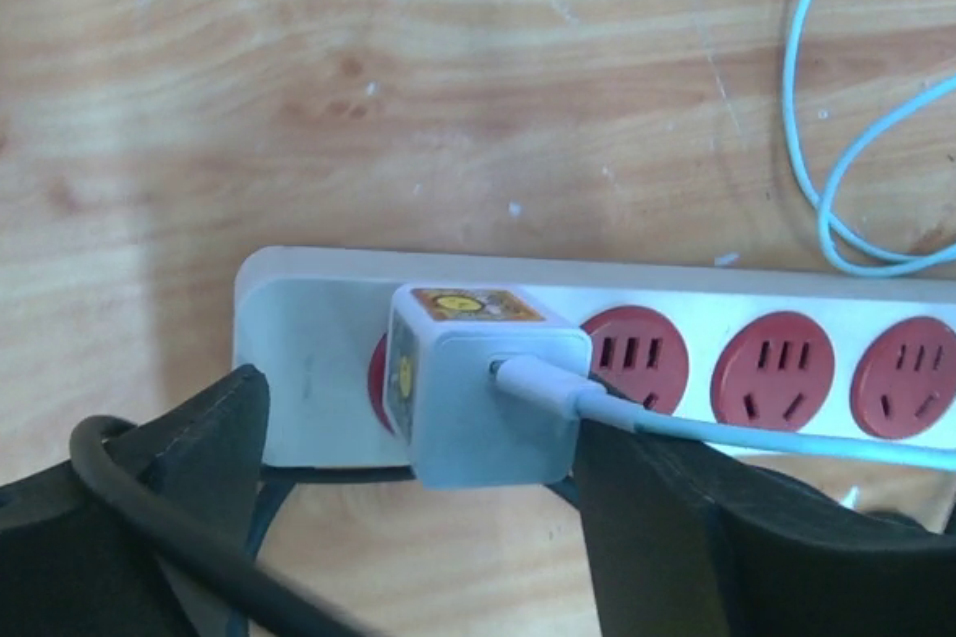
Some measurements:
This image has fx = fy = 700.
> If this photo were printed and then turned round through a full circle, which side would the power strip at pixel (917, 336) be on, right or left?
right
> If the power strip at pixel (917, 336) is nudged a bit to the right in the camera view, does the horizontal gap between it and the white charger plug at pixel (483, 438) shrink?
no
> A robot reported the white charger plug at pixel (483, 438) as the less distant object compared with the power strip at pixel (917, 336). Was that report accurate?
yes
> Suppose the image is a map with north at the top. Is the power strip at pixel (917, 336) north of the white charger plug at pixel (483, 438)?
yes
